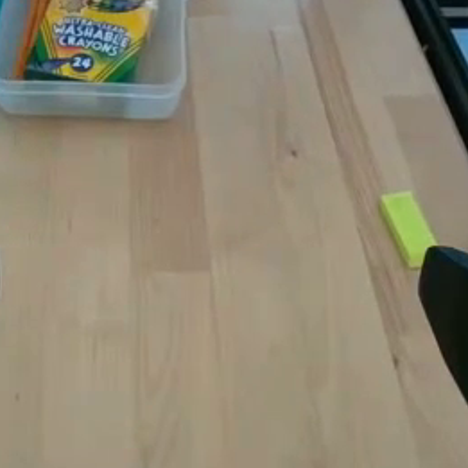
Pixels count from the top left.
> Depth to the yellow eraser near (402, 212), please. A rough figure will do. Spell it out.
Three hundred sixty-three millimetres
